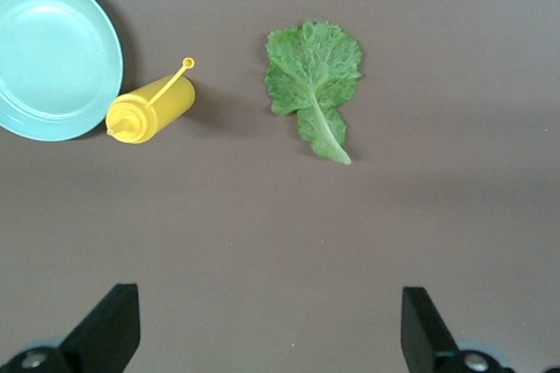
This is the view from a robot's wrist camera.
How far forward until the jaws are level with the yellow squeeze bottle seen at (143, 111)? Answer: Something like 24.8 cm.
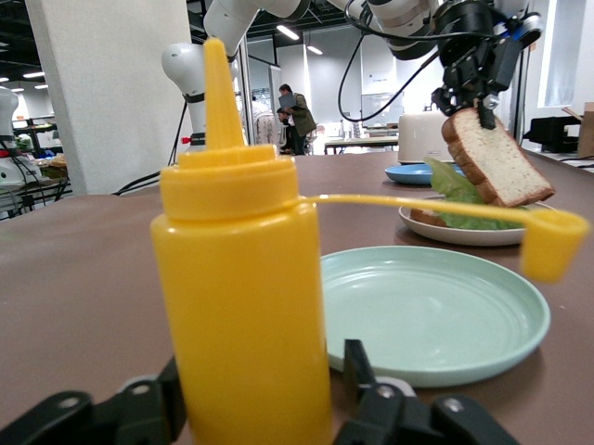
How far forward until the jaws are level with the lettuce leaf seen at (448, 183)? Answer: Something like 31.9 cm.
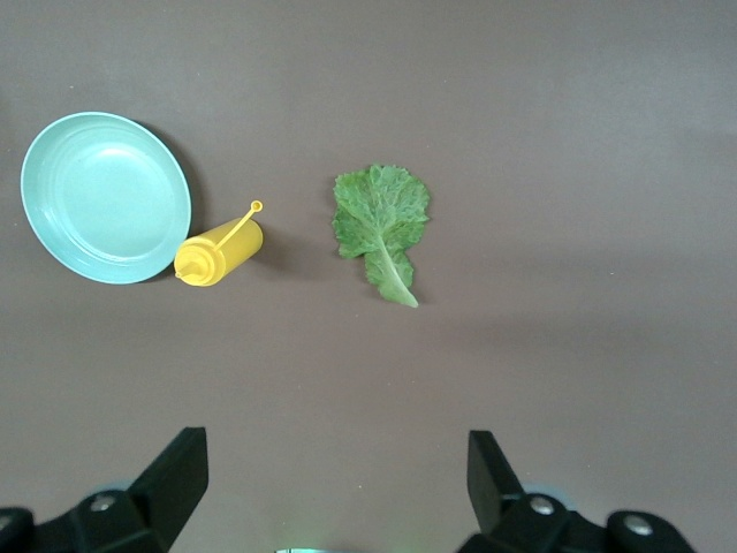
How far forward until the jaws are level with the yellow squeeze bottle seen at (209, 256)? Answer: Something like 24.4 cm.
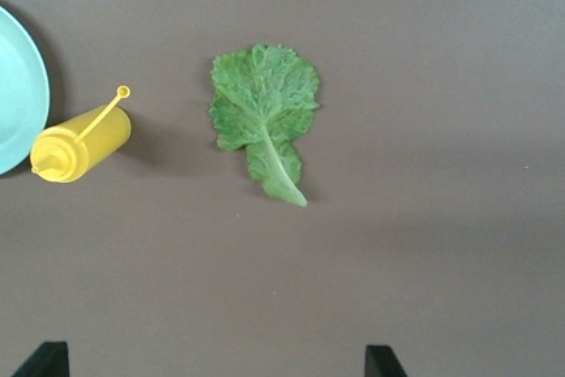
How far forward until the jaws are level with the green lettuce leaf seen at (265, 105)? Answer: Something like 36.5 cm.
